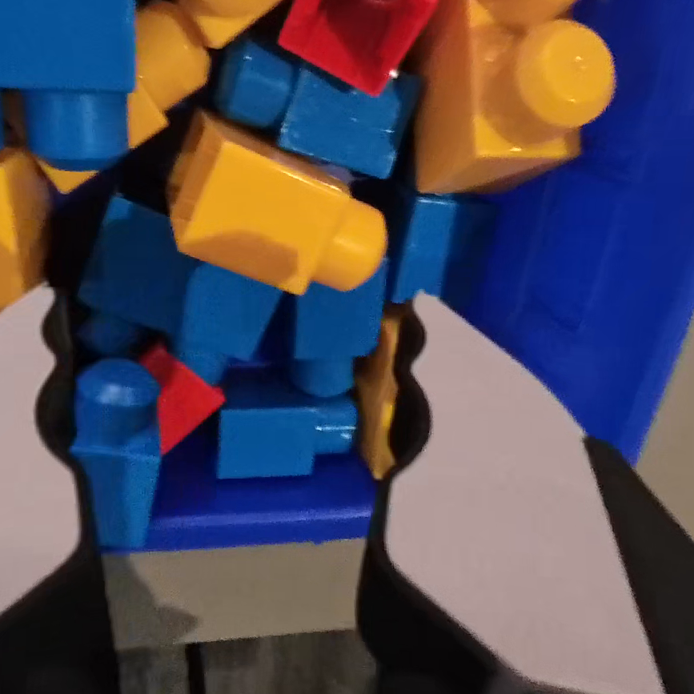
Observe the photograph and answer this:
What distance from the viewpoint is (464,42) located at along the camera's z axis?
0.183 metres

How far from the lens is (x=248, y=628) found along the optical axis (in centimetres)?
33.2

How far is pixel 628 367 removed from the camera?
7.52 inches

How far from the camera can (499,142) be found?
0.599ft

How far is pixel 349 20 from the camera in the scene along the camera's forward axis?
191mm

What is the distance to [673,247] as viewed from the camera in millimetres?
176

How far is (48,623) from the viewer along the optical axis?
0.208 ft

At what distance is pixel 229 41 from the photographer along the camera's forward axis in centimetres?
18.6

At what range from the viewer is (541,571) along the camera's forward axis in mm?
76
